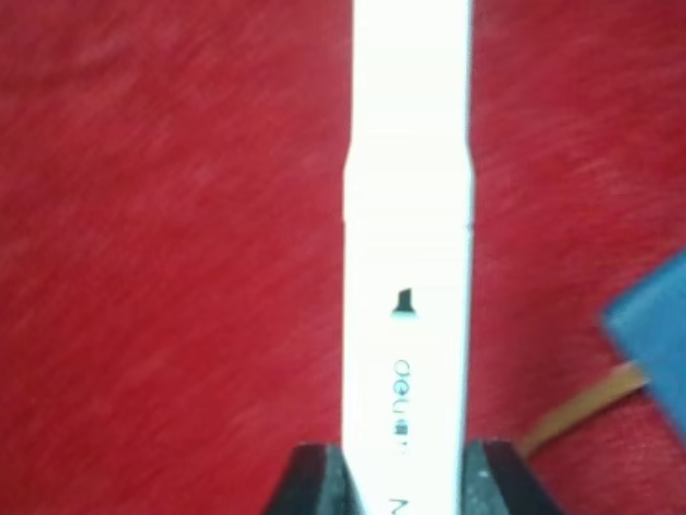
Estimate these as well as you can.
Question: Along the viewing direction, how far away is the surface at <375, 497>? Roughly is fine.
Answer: The surface at <375, 497> sits about 109 millimetres away.

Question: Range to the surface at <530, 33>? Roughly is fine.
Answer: It's about 231 millimetres away.

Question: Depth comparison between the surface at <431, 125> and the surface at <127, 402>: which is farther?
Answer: I think the surface at <127, 402>.

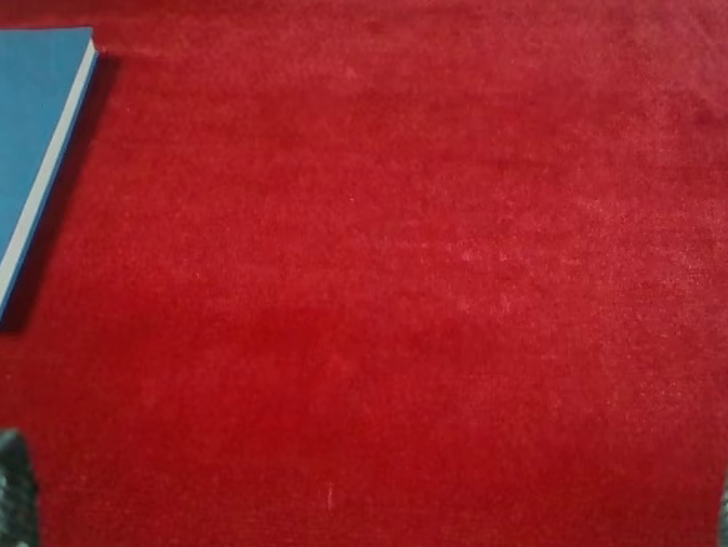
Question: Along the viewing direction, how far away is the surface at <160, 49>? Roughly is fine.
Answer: The surface at <160, 49> sits about 568 millimetres away.

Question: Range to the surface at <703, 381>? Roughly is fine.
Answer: It's about 396 millimetres away.

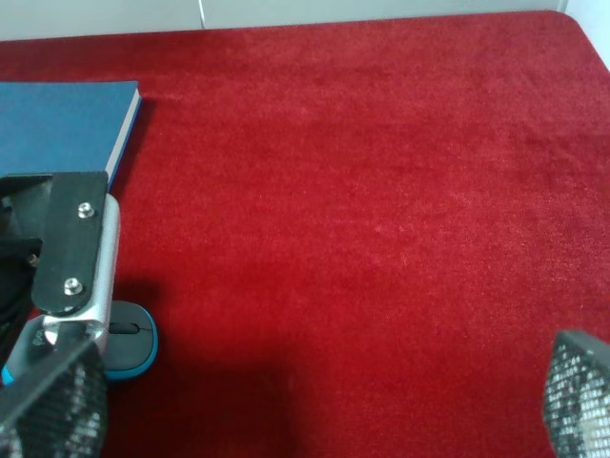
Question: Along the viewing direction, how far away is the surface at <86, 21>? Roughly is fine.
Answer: The surface at <86, 21> sits about 642 millimetres away.

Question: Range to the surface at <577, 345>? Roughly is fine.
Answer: It's about 109 millimetres away.

